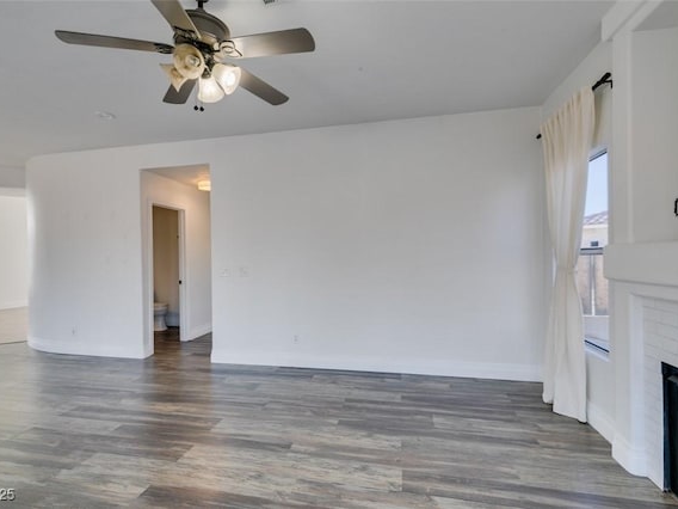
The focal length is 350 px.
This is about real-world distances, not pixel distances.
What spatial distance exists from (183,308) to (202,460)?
3701 millimetres

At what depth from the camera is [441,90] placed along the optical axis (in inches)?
127

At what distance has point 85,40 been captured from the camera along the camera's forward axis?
172 centimetres

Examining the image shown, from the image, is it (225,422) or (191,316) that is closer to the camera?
(225,422)

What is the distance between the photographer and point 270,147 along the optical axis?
4.27 meters

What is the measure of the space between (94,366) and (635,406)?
5334 millimetres

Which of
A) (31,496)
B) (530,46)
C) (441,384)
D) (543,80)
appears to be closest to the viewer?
(31,496)

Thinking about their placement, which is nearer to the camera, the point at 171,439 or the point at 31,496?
the point at 31,496

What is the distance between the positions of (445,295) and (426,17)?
2628 millimetres

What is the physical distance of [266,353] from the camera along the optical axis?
4284mm

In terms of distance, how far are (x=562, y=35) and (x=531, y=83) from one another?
2.32 ft

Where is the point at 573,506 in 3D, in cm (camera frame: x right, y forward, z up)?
(124, 189, -134)

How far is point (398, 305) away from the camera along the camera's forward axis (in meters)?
3.96

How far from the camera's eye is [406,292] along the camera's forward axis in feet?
12.9

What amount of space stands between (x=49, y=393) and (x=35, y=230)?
9.54 feet

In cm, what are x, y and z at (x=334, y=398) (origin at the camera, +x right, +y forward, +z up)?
(-4, 329, -135)

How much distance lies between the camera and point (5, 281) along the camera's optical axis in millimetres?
8891

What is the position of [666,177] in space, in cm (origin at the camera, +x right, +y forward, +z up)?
(192, 211, 45)

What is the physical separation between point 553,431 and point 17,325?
30.0 feet

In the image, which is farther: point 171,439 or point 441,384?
point 441,384

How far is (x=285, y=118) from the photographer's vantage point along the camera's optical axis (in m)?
3.82

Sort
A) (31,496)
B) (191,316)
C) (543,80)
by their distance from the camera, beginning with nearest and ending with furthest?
(31,496) < (543,80) < (191,316)

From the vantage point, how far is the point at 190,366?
4284 mm
